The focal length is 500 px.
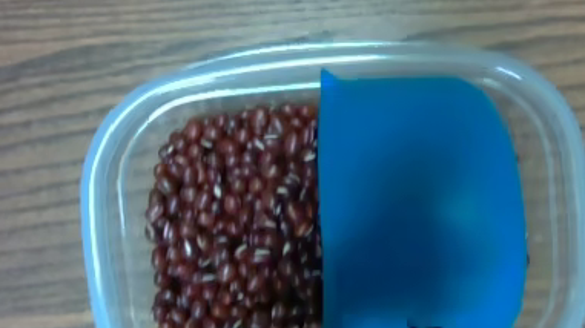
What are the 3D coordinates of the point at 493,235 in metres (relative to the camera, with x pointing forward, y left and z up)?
(0.128, -0.054, -0.019)

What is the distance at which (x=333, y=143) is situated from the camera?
138 mm

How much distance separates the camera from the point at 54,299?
0.237m

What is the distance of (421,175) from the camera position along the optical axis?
0.429 feet

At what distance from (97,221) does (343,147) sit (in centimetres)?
7.9

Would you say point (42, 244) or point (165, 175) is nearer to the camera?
point (165, 175)

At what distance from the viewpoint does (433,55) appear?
0.496 feet

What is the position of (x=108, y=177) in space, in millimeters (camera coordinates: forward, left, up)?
(159, 55, -4)

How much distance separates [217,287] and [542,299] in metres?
0.112

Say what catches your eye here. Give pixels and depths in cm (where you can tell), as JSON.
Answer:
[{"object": "small blue scoop", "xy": [419, 216], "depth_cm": 13.0}, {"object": "clear plastic tub", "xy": [112, 201]}]

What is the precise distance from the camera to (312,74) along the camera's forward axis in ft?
0.510

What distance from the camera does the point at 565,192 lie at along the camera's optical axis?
0.150m

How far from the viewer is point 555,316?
5.99 inches

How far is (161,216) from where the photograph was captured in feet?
0.575

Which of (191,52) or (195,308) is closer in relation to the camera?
(195,308)

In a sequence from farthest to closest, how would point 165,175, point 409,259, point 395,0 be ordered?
point 395,0
point 165,175
point 409,259

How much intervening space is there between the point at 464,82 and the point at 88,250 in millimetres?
125

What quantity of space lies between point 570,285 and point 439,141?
0.228 ft
